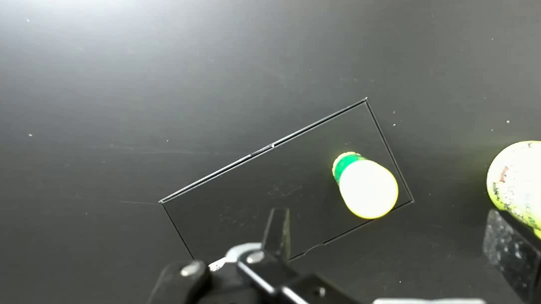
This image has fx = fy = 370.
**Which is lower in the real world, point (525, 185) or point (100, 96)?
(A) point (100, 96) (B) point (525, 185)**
A

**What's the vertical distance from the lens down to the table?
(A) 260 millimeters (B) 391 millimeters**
B

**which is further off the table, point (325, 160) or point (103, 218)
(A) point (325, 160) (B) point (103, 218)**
A

